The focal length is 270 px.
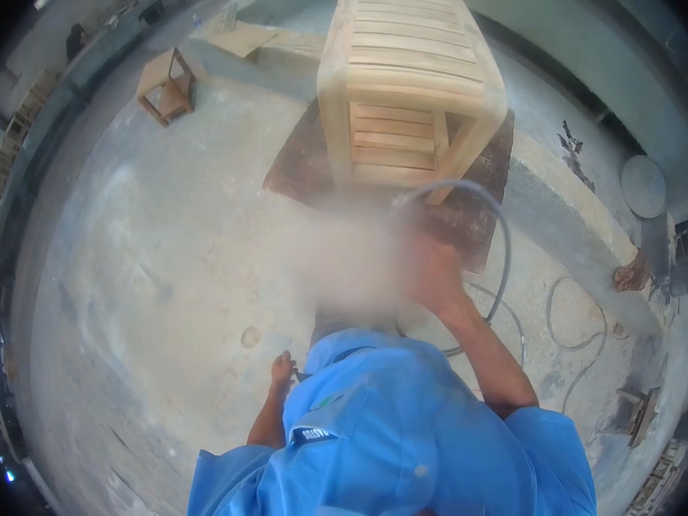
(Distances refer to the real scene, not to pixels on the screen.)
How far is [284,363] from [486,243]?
2.194 ft

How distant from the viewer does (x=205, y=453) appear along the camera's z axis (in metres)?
0.273

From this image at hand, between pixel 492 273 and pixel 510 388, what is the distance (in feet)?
3.876

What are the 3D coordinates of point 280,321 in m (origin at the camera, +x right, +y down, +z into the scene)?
(-0.337, 0.335, 1.351)

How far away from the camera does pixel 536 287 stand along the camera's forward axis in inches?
51.74

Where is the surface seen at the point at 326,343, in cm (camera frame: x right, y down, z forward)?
(-3.9, 18.9, 56.4)

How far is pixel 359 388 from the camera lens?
28.7 cm

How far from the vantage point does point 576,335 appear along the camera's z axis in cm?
120.3

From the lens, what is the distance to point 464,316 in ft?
1.014

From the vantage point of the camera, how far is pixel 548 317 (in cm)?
127.1

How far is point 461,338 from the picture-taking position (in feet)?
1.004

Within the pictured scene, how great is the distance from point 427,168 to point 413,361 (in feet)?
1.561

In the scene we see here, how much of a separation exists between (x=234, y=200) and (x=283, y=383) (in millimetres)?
1218

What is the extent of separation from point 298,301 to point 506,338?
3.969ft

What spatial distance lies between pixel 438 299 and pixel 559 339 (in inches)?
64.73

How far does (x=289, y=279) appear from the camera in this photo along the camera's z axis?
138.0 cm

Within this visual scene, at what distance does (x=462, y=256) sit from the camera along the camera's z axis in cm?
71.9

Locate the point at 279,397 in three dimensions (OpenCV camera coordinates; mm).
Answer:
(-139, 295, 495)
